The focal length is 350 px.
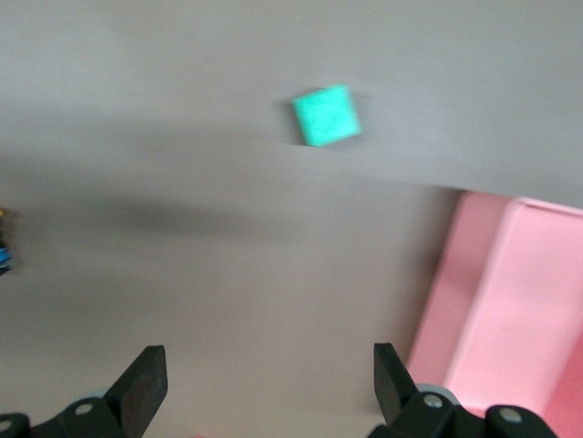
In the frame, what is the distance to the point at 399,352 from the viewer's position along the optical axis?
1.559ft

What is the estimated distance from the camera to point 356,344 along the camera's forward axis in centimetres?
46.9

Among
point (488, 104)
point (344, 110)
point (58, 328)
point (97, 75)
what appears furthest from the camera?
point (58, 328)

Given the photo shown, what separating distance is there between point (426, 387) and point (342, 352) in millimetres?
114

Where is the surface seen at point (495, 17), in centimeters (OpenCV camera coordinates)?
(21.7, -21.9, 37.7)

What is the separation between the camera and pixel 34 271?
0.418 meters

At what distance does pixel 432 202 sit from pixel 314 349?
0.792 feet

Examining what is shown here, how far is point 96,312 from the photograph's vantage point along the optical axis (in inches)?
17.16

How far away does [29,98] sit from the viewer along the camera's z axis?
370 millimetres

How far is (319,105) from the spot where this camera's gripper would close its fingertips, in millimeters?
249

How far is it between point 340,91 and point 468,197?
0.650ft

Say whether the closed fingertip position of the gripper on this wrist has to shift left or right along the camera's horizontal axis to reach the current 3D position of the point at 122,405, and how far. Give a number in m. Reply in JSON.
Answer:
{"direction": "left", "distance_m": 0.045}

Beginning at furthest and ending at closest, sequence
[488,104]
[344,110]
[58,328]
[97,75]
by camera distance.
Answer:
1. [58,328]
2. [488,104]
3. [97,75]
4. [344,110]

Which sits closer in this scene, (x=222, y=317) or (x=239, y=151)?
(x=239, y=151)

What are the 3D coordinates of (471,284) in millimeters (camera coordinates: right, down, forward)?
(187, 67, 368)

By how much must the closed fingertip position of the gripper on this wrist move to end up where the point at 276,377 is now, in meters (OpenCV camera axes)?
(-0.013, 0.152, 0.311)

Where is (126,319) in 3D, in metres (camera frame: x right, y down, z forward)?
(-0.211, 0.125, 0.441)

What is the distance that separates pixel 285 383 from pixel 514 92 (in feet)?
1.504

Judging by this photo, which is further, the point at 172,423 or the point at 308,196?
the point at 172,423

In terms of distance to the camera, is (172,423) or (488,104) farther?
(172,423)

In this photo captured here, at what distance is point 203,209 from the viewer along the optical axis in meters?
0.411

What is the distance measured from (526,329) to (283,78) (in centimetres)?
45.7

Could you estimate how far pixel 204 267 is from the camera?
43.0 centimetres

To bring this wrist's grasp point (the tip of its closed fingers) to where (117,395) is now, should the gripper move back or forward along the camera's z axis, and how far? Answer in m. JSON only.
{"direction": "back", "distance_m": 0.050}

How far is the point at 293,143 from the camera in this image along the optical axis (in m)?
0.398

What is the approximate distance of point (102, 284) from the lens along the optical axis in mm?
427

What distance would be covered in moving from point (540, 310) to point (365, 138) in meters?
0.338
